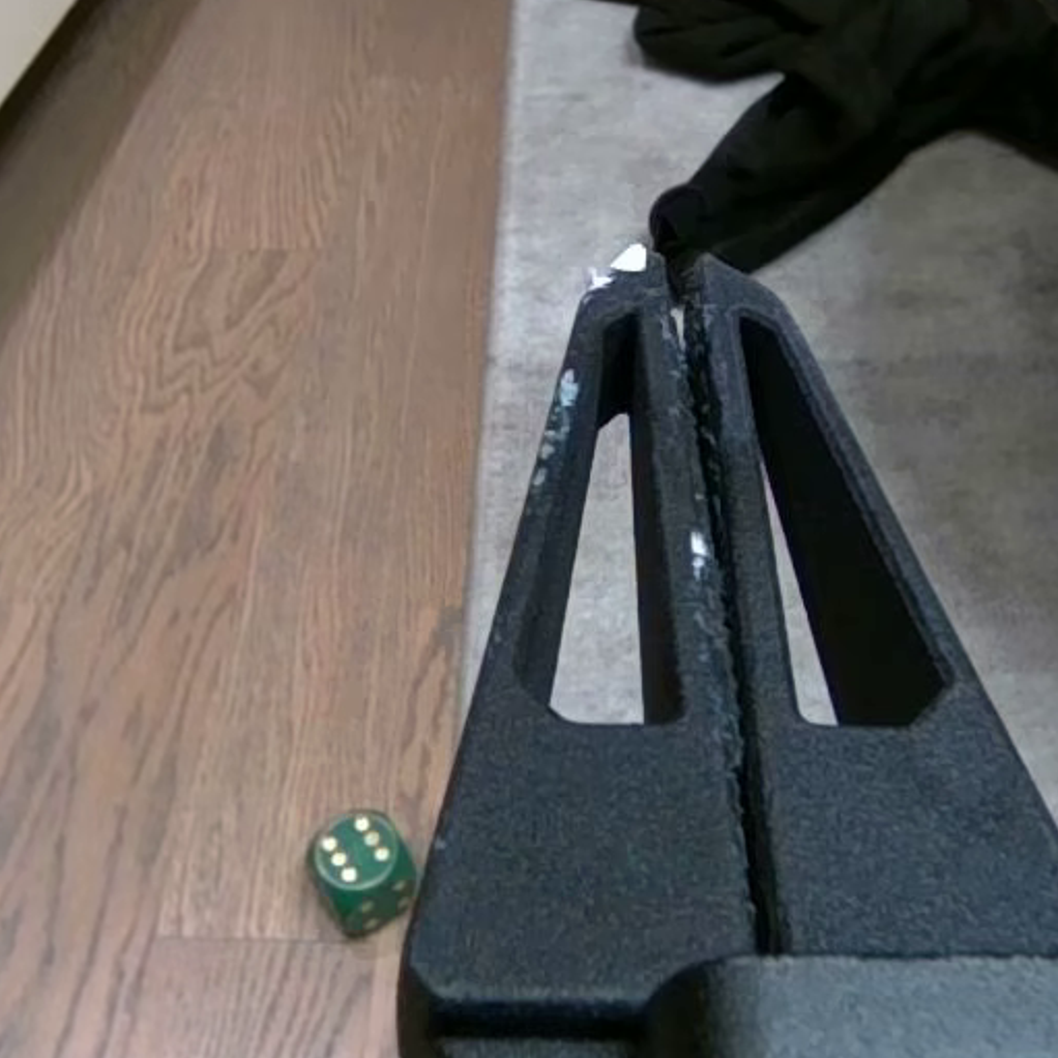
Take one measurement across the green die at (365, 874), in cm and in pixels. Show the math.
Actual span: about 6.1 cm
Edge pixels: (337, 818), (388, 920)
Span in pixels = sqrt((388 - 337)^2 + (920 - 818)^2) = 114 px
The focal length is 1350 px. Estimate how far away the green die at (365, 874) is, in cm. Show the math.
Distance from the camera = focal length * actual span / span in pixels = 1350 * 6.1 / 114 = 72.2 cm
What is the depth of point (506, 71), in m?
1.41
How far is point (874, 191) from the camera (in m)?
1.24
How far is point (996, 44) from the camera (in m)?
1.29
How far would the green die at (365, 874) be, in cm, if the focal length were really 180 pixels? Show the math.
Distance from the camera = focal length * actual span / span in pixels = 180 * 6.1 / 114 = 9.6 cm
